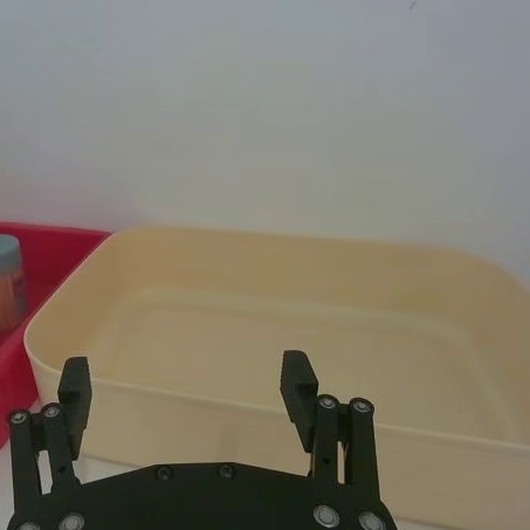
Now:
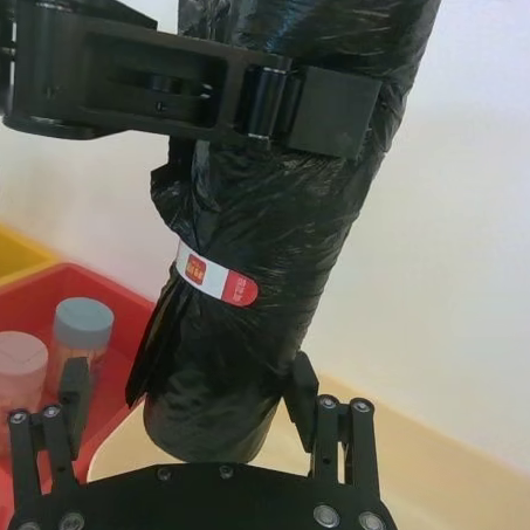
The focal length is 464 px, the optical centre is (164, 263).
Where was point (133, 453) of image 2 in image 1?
[72, 335]
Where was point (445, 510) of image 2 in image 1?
[347, 298]
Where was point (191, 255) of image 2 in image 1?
moved
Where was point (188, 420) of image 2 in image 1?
moved
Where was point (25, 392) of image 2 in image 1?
out of view
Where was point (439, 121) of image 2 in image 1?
out of view
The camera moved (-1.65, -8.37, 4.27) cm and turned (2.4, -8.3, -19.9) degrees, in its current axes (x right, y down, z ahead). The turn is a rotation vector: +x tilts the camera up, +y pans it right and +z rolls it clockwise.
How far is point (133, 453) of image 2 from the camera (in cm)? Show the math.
Match in image 1: (72, 335)
Lens distortion: small
With the camera's turn undone = (72, 335) rotated by (-2.4, 8.3, 19.9) degrees = (117, 329)
Shift in y = 329 - 453 = -124 px
Pixels from centre = 329 - 263 = 66 px
Depth = (focal length × move down - pixels from centre × move ahead) / shift = (464 × (-8.37) - 66 × 4.27) / (-124) = (-3883.68 - 281.82) / (-124) = -4165.5 / (-124) = 33.6 cm
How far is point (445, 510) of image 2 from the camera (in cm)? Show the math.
Match in image 1: (347, 298)
Lens distortion: small
With the camera's turn undone = (347, 298) rotated by (-2.4, 8.3, 19.9) degrees = (401, 397)
Shift in y = 397 - 510 = -113 px
Pixels from centre = 397 - 263 = 134 px
Depth = (focal length × move down - pixels from centre × move ahead) / shift = (464 × (-8.37) - 134 × 4.27) / (-113) = (-3883.68 - 572.18) / (-113) = -4455.86 / (-113) = 39.4 cm
